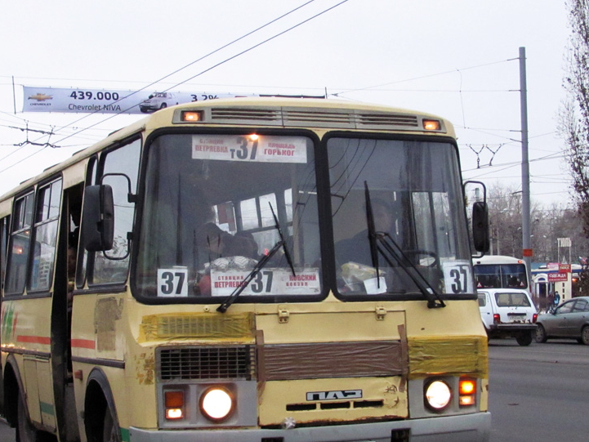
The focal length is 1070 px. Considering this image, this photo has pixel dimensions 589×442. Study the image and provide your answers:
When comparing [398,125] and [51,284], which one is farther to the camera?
[51,284]

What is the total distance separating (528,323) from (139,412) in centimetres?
2786

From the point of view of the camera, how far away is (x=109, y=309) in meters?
7.05

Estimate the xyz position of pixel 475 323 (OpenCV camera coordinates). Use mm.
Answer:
(1192, 674, 7095)

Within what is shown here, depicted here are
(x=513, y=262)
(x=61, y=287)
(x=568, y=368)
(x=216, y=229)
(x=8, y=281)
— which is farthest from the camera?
(x=513, y=262)

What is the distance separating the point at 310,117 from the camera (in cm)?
711

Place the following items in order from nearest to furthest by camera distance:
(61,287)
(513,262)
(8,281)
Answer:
(61,287), (8,281), (513,262)

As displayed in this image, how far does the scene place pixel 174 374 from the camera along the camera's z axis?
636 cm

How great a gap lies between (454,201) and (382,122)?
0.73 meters

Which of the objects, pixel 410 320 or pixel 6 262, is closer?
pixel 410 320

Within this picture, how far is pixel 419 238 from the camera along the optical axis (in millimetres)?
7117

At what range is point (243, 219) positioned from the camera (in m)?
6.72

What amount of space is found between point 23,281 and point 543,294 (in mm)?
65044

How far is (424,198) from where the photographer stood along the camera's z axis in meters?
7.21

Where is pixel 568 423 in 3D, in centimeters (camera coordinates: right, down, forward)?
(311, 230, 1220)

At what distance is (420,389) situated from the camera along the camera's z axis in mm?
6789

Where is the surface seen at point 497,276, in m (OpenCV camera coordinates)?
(7.80, 2.13, 41.21)

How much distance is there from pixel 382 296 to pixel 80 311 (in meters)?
2.40

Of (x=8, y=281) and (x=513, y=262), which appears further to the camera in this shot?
(x=513, y=262)

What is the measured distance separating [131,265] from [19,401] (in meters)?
4.41

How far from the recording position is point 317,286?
6.76 m

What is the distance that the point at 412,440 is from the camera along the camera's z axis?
21.9 feet

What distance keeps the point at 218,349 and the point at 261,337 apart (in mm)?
275
